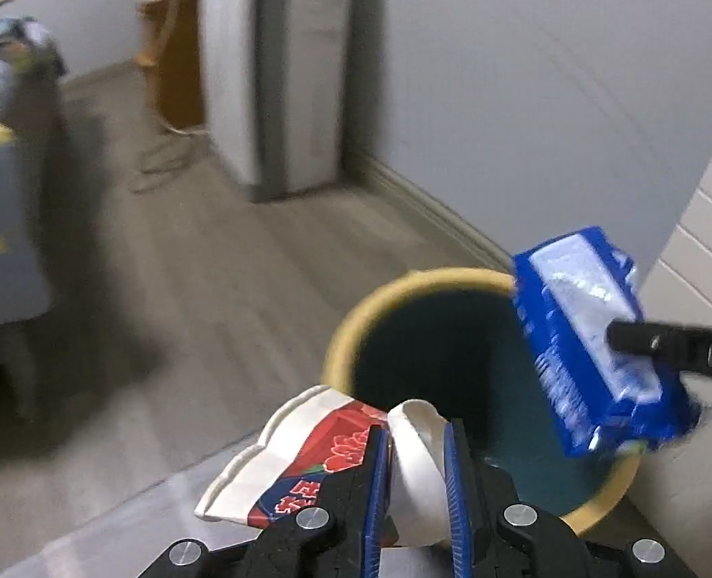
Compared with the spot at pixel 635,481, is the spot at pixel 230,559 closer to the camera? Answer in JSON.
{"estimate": true}
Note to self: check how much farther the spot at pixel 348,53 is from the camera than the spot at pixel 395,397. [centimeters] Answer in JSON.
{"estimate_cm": 49.5}
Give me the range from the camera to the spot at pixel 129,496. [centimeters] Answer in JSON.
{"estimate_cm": 45.9}
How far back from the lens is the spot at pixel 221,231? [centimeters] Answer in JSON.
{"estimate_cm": 88.0}
